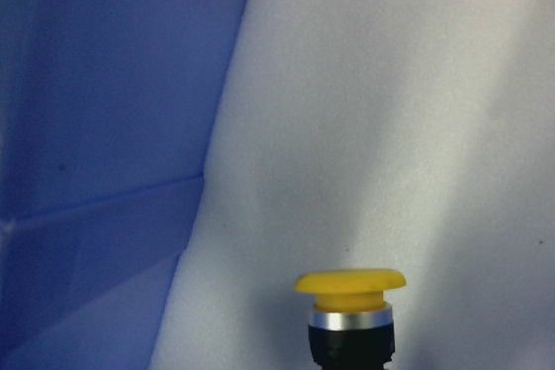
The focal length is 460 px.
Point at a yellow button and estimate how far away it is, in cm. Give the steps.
Pixel: (341, 290)
Edge pixels: (302, 292), (394, 288)
Size in the image = √((394 − 302)² + (292 − 288)²) = 92 px
Actual size ≈ 3.1 cm
Depth = focal length × actual size / size in the image = 460 × 3.1 / 92 = 15.5 cm
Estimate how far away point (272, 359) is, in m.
0.206
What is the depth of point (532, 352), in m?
0.197
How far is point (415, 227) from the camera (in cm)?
19.0
